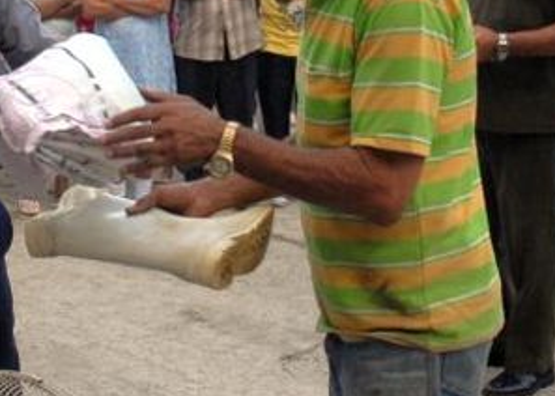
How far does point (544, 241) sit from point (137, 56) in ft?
10.9

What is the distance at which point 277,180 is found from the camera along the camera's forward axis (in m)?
2.22

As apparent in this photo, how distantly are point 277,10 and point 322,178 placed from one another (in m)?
6.13

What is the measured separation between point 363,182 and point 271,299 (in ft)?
13.2

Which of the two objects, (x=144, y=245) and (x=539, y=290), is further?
(x=539, y=290)

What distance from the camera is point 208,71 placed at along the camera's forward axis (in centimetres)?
798

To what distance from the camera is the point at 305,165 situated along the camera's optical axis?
221cm

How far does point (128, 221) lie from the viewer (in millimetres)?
2502

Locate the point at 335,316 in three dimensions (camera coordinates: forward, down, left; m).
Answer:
(2.49, 0.22, -0.11)

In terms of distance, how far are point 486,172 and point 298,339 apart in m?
1.12

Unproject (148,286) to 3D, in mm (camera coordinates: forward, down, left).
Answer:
(6401, 426, 616)

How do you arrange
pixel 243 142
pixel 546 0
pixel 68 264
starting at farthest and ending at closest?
pixel 68 264 > pixel 546 0 > pixel 243 142

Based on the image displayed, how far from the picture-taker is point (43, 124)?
86.2 inches

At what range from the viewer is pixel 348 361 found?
2.51 m

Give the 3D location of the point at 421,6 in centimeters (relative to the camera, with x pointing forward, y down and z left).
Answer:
(224, -31, -23)

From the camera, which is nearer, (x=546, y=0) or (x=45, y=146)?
(x=45, y=146)

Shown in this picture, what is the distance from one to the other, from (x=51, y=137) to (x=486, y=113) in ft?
9.43

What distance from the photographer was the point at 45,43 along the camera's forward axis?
3.21 meters

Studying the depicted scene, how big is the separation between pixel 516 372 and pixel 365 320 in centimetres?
273

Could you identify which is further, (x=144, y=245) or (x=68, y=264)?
(x=68, y=264)

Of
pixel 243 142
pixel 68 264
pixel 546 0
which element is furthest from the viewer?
pixel 68 264

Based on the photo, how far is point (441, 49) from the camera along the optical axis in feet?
7.43

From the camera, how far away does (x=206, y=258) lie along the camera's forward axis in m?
2.36
